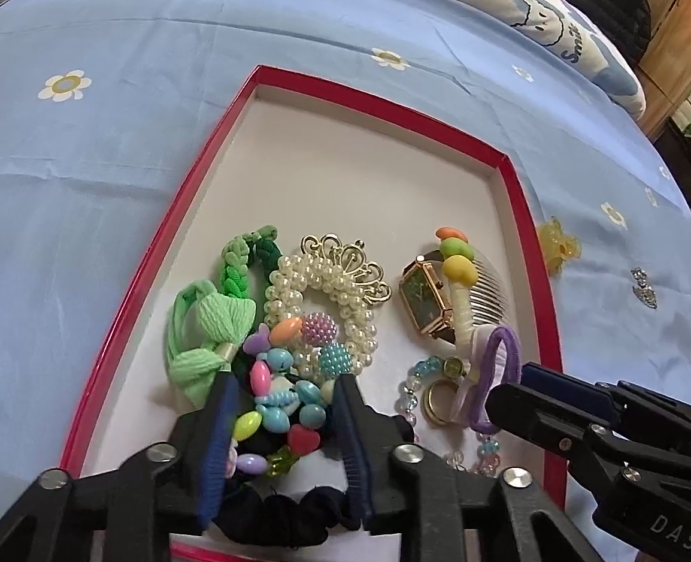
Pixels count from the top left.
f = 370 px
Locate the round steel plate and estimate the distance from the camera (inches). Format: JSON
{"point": null, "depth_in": null}
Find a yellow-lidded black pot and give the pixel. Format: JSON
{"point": null}
what is distance of the red-rimmed tray at <520, 232> to the camera
Use inches. Format: JSON
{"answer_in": 9.7}
What's the distance between the black scrunchie at <284, 513> and the spot at <311, 325>, in inches? Format: JSON
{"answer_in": 2.8}
I need the actual distance from the spot at <600, 317> to the spot at <219, 139>, not the on-screen one. Use inches. Format: JSON
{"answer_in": 12.8}
From the camera's point of view, is the spot at <208, 14> or the spot at <411, 227> farther away? Format: JSON
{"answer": "spot at <208, 14>"}
Give a pixel on a gold crown brooch, and its distance along the optical axis in inches. Format: JSON
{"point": [355, 262], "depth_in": 7.7}
is the watch more distant from the lens than the spot at <211, 444>
Format: JSON
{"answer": true}
